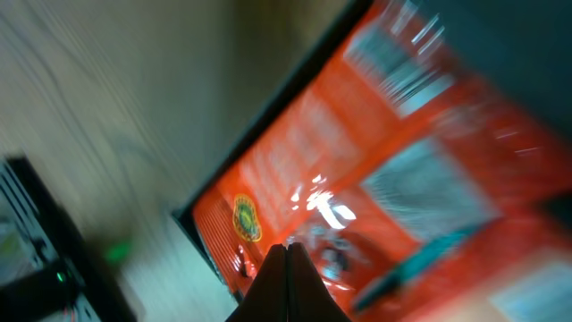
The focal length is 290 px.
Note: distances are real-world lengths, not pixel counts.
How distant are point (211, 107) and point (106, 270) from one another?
0.277 m

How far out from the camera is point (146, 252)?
338mm

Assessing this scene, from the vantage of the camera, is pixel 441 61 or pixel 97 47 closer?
pixel 441 61

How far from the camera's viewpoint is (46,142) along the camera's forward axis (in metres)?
0.399

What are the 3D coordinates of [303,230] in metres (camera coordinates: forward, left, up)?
(0.145, -0.010, -0.035)

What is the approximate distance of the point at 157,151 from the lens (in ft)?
1.005

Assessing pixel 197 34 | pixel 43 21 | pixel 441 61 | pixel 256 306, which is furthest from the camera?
pixel 43 21

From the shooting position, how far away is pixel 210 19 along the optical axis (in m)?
0.255

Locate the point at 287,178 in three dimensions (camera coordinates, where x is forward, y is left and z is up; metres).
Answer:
(0.148, -0.002, -0.010)

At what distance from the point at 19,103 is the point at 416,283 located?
54.4 cm

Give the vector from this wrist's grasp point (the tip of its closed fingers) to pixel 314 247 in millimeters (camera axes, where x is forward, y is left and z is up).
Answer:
(47, -15, -8)

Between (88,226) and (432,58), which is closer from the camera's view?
(432,58)

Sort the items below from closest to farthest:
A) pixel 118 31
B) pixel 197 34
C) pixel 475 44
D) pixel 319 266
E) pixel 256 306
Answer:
pixel 256 306 < pixel 319 266 < pixel 475 44 < pixel 197 34 < pixel 118 31

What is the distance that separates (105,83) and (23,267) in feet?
0.927

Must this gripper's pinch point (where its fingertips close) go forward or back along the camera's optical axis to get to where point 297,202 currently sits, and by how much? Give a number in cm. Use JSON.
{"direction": "forward", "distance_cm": 5.1}

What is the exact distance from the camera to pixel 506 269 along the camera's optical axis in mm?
110

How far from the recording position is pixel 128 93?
0.314 meters

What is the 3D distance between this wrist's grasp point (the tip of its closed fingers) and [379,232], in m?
0.055

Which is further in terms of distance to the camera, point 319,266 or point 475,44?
point 475,44

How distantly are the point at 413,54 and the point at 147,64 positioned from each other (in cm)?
26.8

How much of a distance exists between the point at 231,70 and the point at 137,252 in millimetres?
247

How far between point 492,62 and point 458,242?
121 mm

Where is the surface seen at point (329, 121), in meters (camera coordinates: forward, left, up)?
(0.134, -0.021, 0.018)

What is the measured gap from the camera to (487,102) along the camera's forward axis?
10.7 centimetres

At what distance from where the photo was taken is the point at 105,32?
1.035ft

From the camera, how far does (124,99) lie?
1.040 ft

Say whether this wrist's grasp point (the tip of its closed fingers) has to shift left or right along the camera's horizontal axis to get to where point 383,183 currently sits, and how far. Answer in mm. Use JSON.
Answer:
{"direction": "right", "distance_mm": 44}
